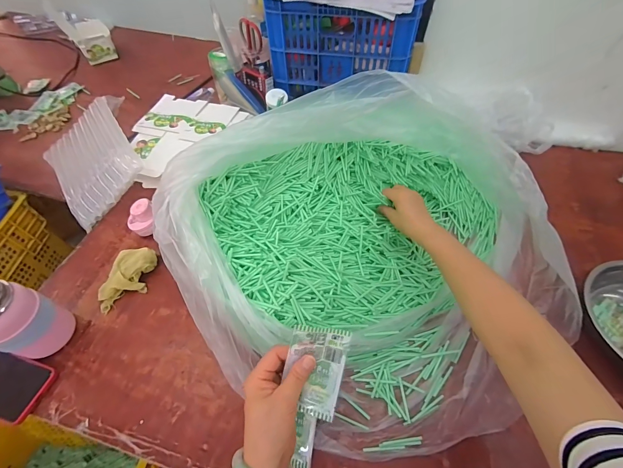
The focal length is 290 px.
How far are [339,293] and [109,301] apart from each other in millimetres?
414

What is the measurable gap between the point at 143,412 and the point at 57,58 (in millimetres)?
1470

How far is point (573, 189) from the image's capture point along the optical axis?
0.677 m

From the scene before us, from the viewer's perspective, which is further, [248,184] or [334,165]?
[334,165]

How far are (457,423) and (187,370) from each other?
407mm

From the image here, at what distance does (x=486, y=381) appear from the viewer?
42.8cm

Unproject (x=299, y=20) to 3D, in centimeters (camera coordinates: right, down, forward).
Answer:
(-2.6, -47.5, 64.8)

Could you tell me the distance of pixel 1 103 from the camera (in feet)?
3.260

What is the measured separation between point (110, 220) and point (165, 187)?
288mm

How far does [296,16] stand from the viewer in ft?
2.116

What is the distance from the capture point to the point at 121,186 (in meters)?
0.618

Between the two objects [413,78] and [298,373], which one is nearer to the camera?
[298,373]

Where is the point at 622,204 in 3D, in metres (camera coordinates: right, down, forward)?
(0.684, -0.065, 0.640)

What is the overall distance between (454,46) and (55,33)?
65.88 inches

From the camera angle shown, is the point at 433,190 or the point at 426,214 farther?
the point at 433,190

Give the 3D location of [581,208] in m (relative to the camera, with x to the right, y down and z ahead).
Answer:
(0.589, -0.055, 0.636)

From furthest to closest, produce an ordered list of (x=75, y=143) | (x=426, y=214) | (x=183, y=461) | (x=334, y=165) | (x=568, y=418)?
1. (x=75, y=143)
2. (x=334, y=165)
3. (x=426, y=214)
4. (x=183, y=461)
5. (x=568, y=418)

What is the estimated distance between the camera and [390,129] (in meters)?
0.569

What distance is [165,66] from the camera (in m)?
1.152

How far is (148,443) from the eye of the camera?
1.337ft

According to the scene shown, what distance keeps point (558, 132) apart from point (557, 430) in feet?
2.434

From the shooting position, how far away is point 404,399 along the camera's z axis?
1.394 feet

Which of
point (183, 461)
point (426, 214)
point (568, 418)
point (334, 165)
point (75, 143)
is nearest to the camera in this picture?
point (568, 418)
